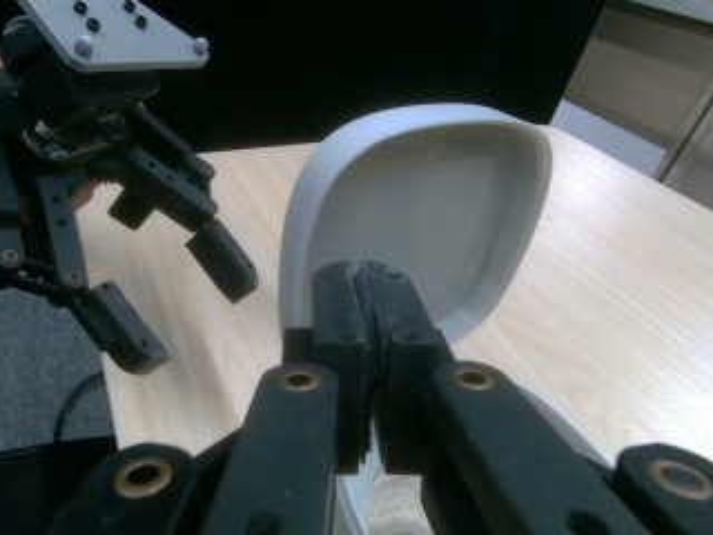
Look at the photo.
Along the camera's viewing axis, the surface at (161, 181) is 22.2 cm out.
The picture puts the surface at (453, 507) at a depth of 6.9 cm.
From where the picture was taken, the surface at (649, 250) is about 44.7 cm away.
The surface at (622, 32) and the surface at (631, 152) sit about 34.7 cm from each other.
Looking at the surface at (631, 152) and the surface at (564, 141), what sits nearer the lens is the surface at (564, 141).
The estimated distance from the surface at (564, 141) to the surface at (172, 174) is 53.2 cm.
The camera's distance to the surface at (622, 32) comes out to 146.7 cm.
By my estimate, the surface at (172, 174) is 22.9 cm from the camera.
